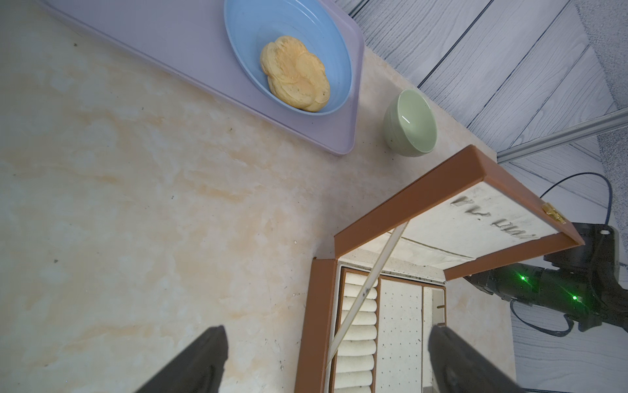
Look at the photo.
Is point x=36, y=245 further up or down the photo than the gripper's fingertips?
up
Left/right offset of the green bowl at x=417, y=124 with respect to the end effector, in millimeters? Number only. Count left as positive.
-192
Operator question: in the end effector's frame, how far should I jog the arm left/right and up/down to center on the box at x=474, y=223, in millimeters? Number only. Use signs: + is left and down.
(-154, 25)
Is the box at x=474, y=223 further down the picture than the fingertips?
no
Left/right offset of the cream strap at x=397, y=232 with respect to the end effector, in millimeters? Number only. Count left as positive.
-68
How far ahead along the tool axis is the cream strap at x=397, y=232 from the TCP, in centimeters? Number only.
9.8
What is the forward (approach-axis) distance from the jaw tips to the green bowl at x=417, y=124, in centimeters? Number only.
38.9
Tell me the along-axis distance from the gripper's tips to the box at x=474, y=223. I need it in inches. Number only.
4.9
